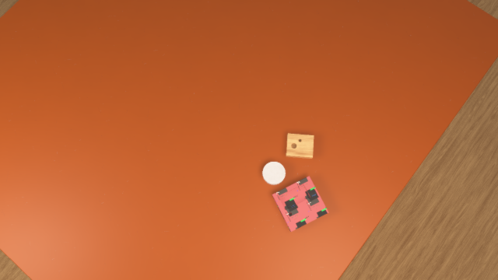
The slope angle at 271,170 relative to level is 0°.
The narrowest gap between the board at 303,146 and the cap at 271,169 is 2.4 cm.
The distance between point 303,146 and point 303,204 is 13.5 cm.
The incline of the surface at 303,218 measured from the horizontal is 0°.
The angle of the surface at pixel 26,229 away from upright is 90°.
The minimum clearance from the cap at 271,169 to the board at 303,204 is 1.6 cm.
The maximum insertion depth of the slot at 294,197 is 0.6 cm.
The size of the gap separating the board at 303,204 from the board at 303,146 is 4.4 cm.
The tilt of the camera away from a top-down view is 14°.
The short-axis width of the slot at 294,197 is 3.4 cm.
